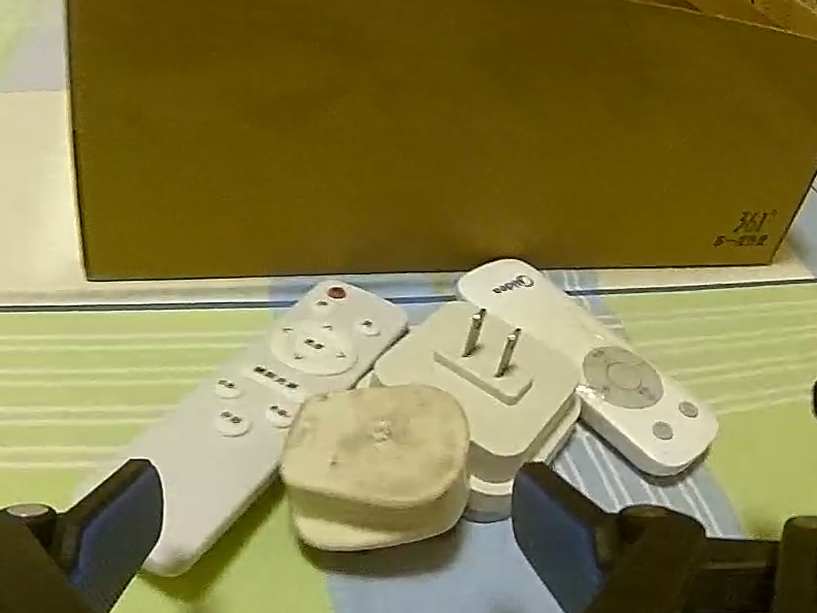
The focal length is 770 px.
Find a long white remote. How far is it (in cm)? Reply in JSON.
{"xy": [255, 415], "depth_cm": 23.1}
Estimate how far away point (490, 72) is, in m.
0.258
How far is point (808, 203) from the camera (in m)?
0.430
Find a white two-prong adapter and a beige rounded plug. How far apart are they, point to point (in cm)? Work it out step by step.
White two-prong adapter: at (483, 385), depth ≈ 23.7 cm
Beige rounded plug: at (374, 461), depth ≈ 19.8 cm
Difference across the image ≈ 3.9 cm
Depth difference = 23.7 − 19.8 = 3.9 cm
Straight-line distance = √(difference across the image² + depth difference²) = √(3.9² + 3.9²) = 5.5 cm
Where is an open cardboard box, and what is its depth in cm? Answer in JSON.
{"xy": [442, 116], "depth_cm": 26.7}
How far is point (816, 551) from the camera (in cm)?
7.8
